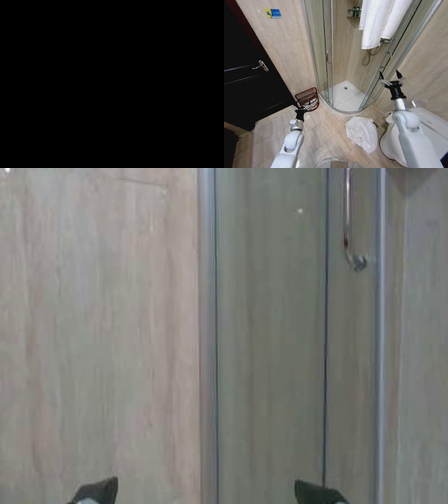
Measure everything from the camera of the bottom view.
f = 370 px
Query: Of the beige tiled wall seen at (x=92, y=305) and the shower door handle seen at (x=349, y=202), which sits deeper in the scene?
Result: the beige tiled wall
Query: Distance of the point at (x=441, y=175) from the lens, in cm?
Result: 124.9 centimetres
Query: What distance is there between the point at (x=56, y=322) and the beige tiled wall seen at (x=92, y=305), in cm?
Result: 7.8 centimetres
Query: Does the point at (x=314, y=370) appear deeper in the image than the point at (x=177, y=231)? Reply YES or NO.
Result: NO
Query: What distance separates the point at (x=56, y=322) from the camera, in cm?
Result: 74.2 centimetres
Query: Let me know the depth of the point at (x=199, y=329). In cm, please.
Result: 91.1 centimetres
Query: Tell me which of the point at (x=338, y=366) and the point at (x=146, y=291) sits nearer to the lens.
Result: the point at (x=338, y=366)
